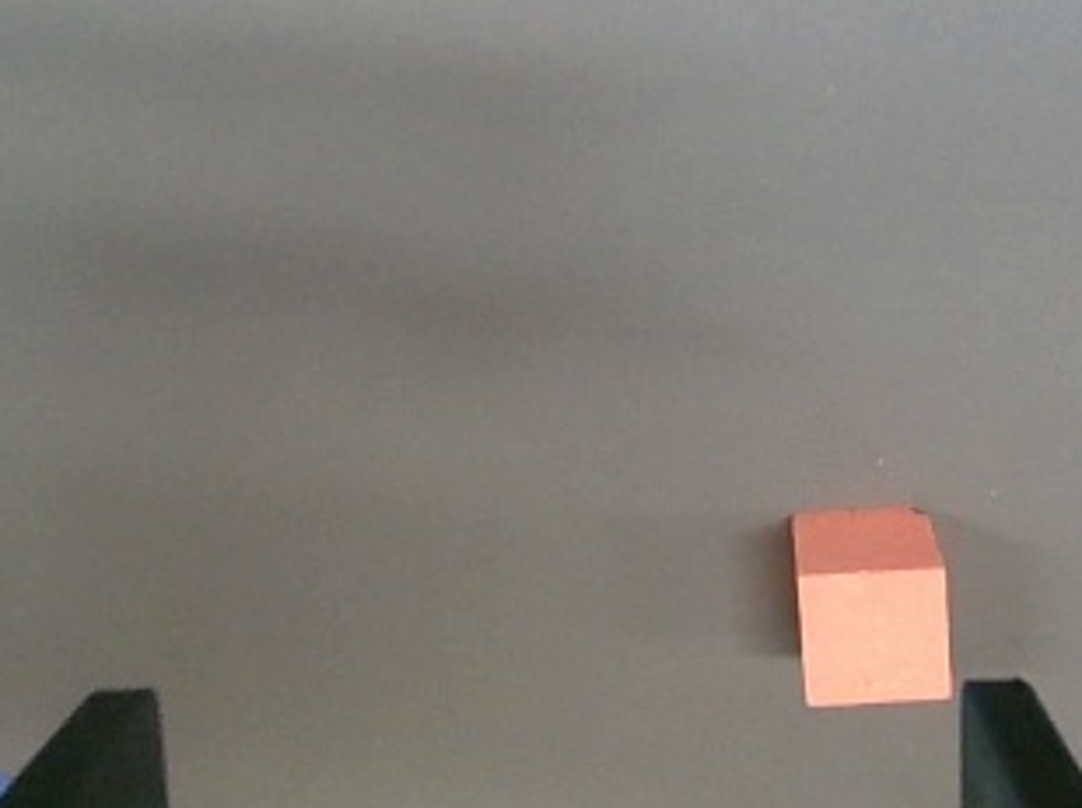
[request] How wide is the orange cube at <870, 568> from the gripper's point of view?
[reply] 6.0 centimeters or so.
